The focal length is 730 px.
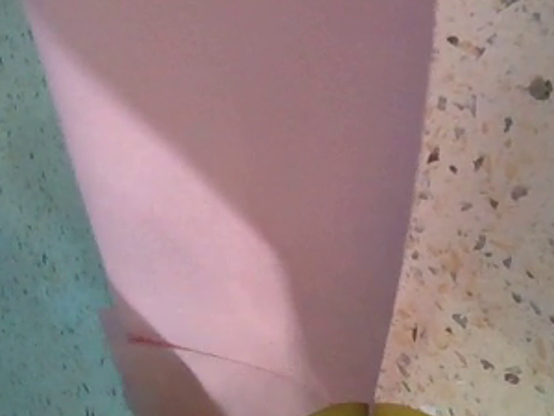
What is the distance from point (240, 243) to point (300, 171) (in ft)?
0.076

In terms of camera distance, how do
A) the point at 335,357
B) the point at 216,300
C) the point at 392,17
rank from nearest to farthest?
the point at 392,17, the point at 335,357, the point at 216,300

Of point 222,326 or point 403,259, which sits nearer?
point 403,259

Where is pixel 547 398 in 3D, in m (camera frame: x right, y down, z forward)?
(0.043, 0.030, 0.111)

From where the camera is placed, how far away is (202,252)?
0.156 metres

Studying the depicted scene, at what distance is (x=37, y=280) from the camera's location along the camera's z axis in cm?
26.3

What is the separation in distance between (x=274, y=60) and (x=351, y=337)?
0.171 feet

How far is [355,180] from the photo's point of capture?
0.124 metres

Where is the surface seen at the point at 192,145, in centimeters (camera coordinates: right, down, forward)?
(-1.7, -1.3, 15.0)

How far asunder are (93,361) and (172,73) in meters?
0.123

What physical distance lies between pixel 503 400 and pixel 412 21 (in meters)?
0.064

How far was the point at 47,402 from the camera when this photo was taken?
0.908ft

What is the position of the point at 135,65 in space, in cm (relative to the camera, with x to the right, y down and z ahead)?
(-3.0, -3.1, 15.9)

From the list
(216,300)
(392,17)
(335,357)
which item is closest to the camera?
(392,17)

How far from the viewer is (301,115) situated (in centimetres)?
12.7

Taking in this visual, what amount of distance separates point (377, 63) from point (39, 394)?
21.7 centimetres

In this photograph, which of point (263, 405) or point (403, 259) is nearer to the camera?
point (403, 259)

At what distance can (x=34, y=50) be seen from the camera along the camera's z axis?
234mm

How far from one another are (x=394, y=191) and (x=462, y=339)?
28 mm

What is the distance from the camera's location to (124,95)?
164 millimetres

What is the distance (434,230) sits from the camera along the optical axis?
0.401 feet

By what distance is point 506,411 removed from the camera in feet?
0.385

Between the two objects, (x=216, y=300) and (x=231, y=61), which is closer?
(x=231, y=61)
